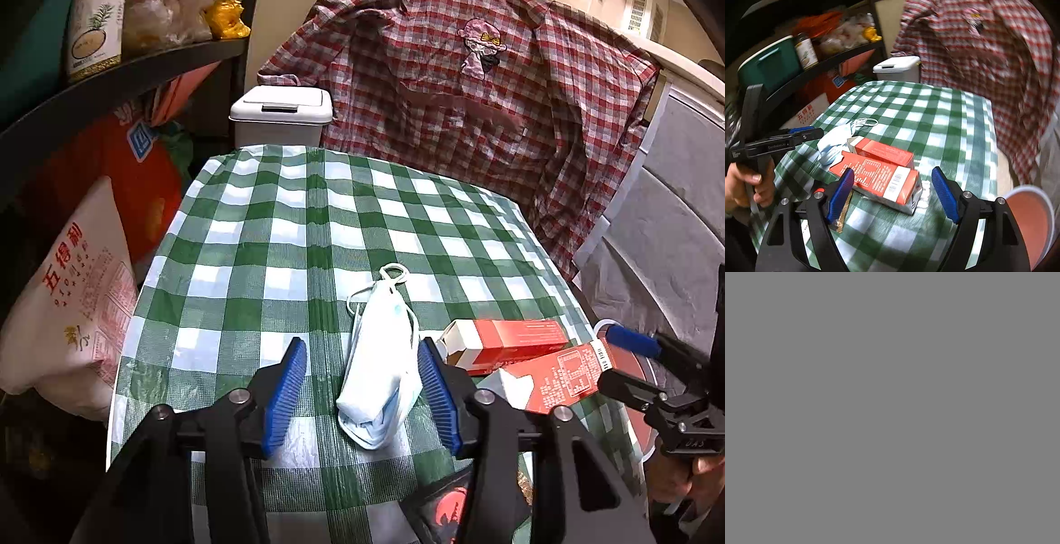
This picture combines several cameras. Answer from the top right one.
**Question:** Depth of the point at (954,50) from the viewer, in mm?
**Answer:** In camera coordinates, the point at (954,50) has a depth of 458 mm.

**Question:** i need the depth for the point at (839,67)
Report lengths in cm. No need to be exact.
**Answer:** The camera is separated from the point at (839,67) by 48 cm.

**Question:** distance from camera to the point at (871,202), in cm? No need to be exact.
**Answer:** Seen from the camera, the point at (871,202) lies at a depth of 17 cm.

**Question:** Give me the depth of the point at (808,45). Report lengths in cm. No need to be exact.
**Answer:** The range from the camera to the point at (808,45) is 29 cm.

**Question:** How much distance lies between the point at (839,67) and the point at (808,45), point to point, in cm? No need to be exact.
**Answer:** A string stretched from the point at (839,67) to the point at (808,45) would measure 20 cm.

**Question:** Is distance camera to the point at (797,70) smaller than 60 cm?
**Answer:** Yep

